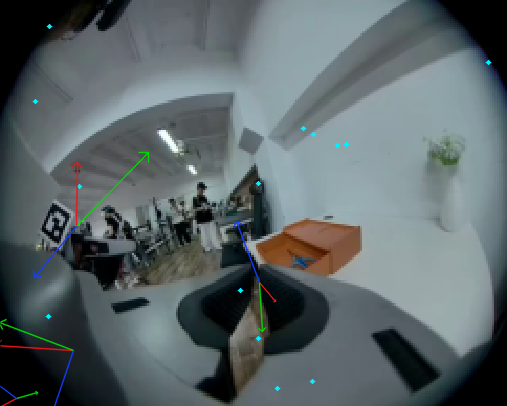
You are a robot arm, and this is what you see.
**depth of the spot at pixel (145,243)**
About 11.4 feet.

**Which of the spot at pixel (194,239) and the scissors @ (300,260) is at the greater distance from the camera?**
The spot at pixel (194,239).

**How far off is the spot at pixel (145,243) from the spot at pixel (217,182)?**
About 13.6 feet.

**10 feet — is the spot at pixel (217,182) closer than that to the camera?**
No.

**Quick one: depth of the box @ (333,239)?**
About 1.0 feet.

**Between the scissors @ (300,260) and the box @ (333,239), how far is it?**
About 0.4 feet.

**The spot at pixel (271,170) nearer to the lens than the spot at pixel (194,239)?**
Yes.

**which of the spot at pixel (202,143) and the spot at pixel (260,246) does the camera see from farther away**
The spot at pixel (202,143).

